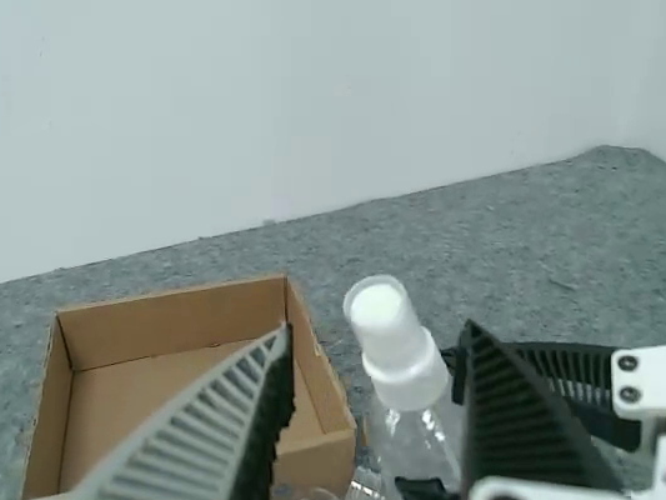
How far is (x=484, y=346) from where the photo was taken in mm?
117

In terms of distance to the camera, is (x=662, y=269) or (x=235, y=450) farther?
(x=662, y=269)

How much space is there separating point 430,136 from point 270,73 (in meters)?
0.21

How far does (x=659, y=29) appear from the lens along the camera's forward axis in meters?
0.69

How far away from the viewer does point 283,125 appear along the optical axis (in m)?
0.60

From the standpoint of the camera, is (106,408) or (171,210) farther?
(171,210)

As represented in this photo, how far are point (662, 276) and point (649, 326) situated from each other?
3.22 inches

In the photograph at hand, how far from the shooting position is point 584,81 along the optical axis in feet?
2.35

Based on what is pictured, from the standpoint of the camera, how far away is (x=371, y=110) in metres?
0.62

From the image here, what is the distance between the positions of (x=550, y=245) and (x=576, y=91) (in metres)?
0.26

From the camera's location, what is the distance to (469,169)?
71.9 cm

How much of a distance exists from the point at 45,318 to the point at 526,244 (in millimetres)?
467

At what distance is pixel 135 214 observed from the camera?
1.939 feet

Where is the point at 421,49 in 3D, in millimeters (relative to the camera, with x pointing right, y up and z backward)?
(96, 217, -606)

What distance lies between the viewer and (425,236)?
59.7 cm

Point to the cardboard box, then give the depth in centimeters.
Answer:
(78, 336), 44.8 centimeters

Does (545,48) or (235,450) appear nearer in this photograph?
(235,450)

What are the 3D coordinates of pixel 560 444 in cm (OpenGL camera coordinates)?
(3.3, -2.8, -8.2)
